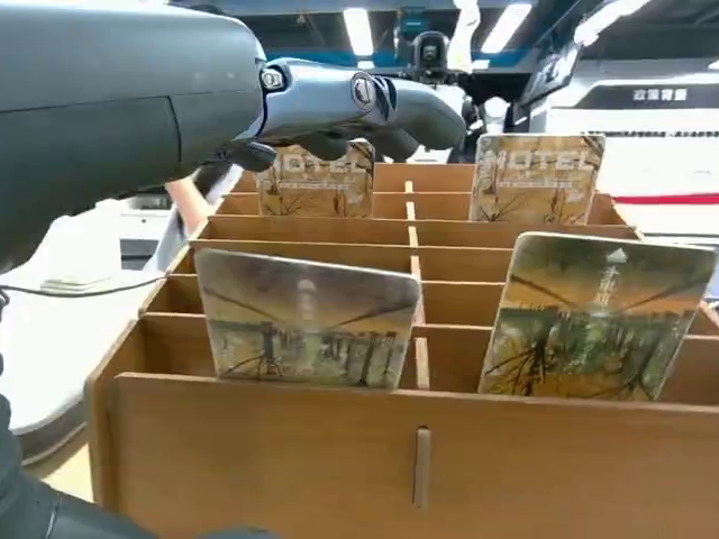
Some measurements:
Question: From the camera, how far is the surface at <285, 271>? I need it in cm. Just the number.
Answer: 11.7

Question: Length of the straight line joining the surface at <473, 368> and the surface at <231, 515>? I need it in cm. Just the number.
Answer: 9.2

Question: How much distance separates the camera from the surface at <216, 218>? I need it in cm. Just the number.
Answer: 23.4

Question: need distance the surface at <376, 280> to the surface at <290, 513>
I need it in cm. Just the number.
Answer: 8.6

Question: how far away is the surface at <473, 368> from the camera in this shot
I need it in cm. Just the number.
Answer: 16.5

Question: In this picture, how far from the camera is the surface at <586, 194>? I need it in cm. Just the number.
Answer: 22.6

